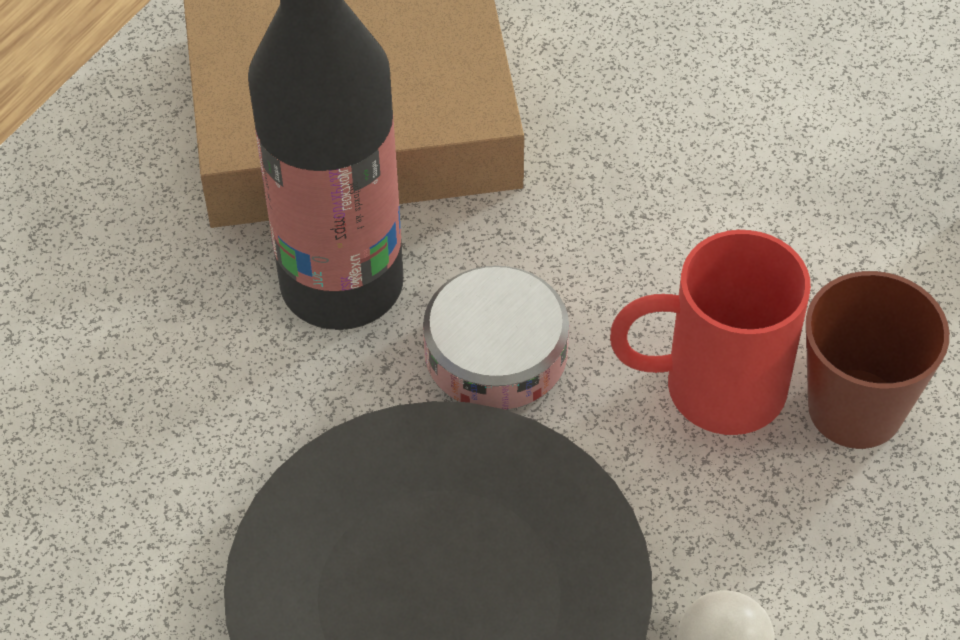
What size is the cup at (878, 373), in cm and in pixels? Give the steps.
Physical span ~ 10.1 cm
Edge pixels: (875, 271), (881, 444)
Span in pixels = sqrt((881 - 875)**2 + (444 - 271)**2) = 173 px
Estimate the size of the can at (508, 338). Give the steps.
Physical span ~ 8.3 cm
Edge pixels: (424, 338), (568, 338)
Span in pixels = 568 - 424 = 144 px
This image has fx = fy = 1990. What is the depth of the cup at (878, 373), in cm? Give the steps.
Depth = focal length * physical span / span in pixels = 1990 * 10.1 / 173 = 116.2 cm
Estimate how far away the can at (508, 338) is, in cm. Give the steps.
Depth = focal length * physical span / span in pixels = 1990 * 8.3 / 144 = 114.7 cm
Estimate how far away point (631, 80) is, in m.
1.305
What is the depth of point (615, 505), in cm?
110.0
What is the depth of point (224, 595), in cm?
106.8
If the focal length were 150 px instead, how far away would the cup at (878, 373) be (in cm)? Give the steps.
Depth = focal length * physical span / span in pixels = 150 * 10.1 / 173 = 8.8 cm
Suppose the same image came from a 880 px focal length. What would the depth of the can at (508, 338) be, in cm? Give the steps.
Depth = focal length * physical span / span in pixels = 880 * 8.3 / 144 = 50.7 cm
